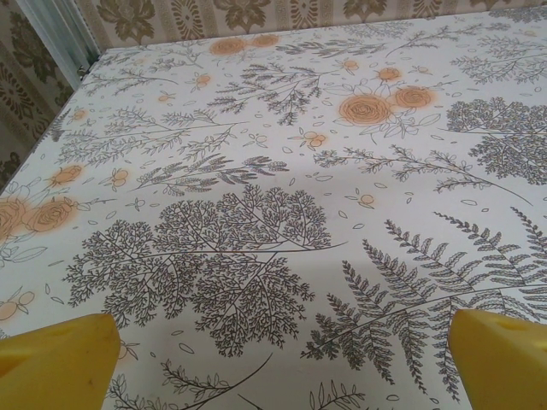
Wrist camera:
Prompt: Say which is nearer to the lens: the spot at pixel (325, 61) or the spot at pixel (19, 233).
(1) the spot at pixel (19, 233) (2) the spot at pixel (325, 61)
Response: 1

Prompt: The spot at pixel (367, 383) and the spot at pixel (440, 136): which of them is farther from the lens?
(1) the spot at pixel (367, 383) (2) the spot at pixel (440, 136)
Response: 2

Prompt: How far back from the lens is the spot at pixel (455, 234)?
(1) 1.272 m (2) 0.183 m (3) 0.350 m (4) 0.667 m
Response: 2

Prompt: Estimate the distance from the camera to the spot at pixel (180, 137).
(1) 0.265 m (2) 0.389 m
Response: 1

